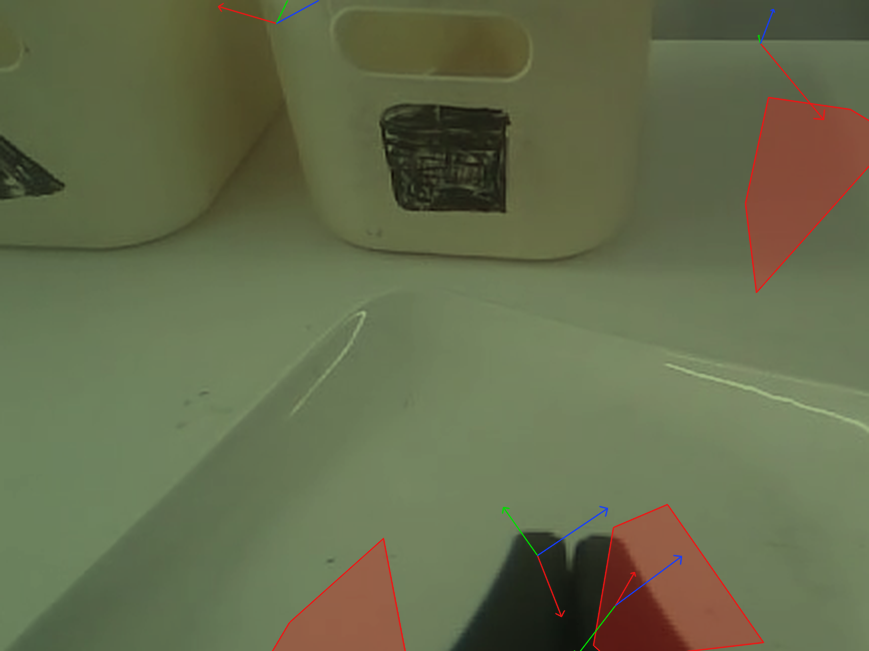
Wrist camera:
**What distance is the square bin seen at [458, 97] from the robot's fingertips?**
~12.6 inches

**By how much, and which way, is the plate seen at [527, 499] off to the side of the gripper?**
left: 0.5 inches

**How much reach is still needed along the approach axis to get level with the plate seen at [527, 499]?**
~8.0 inches

